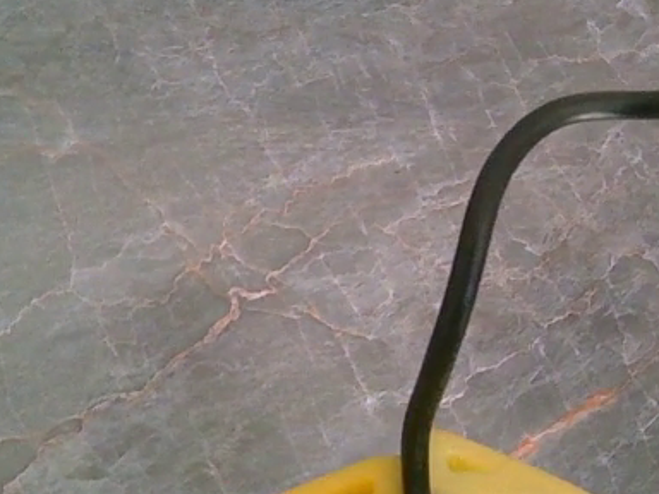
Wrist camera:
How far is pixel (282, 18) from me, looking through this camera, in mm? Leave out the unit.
222
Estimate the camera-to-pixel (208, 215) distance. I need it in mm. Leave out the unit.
211
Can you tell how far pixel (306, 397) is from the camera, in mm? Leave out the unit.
212
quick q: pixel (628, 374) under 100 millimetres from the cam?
Nope
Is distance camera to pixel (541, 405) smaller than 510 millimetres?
Yep
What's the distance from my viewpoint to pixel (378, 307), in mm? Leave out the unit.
220
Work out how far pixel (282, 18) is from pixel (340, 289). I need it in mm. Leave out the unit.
91
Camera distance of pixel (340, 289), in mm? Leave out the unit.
218
